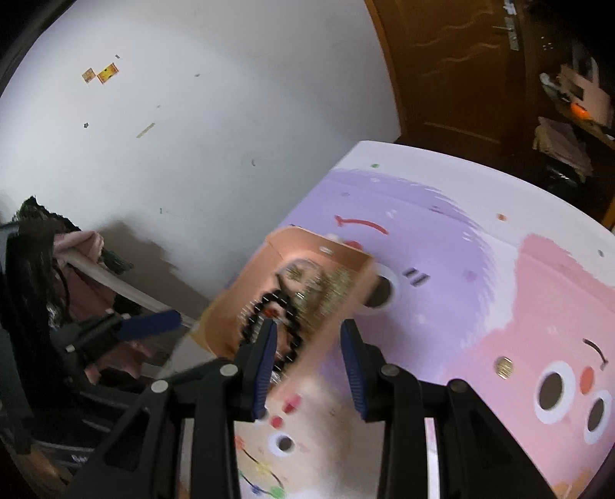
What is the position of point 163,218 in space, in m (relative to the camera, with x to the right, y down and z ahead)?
(-0.472, -0.151, 0.651)

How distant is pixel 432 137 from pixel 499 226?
4.658 feet

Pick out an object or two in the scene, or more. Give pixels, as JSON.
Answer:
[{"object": "gold coin", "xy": [503, 367]}]

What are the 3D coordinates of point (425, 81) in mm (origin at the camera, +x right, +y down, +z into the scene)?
(689, -1078, 940)

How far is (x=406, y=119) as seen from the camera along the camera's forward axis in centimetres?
127.1

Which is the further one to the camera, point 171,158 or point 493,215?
point 171,158

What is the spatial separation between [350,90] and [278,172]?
597mm

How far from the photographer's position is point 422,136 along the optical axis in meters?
1.298

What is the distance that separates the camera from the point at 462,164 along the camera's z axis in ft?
1.013

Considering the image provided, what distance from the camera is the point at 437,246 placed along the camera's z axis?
0.252 m

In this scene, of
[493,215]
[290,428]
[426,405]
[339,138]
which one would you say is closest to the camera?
[426,405]

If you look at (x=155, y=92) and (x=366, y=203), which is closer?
(x=366, y=203)

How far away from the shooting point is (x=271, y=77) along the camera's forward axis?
2.156 ft

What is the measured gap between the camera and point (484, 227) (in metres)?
0.239

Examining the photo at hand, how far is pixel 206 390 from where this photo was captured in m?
0.064

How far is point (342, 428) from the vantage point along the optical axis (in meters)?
0.183

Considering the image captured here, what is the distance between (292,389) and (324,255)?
16.1cm

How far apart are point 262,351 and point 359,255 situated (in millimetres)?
166
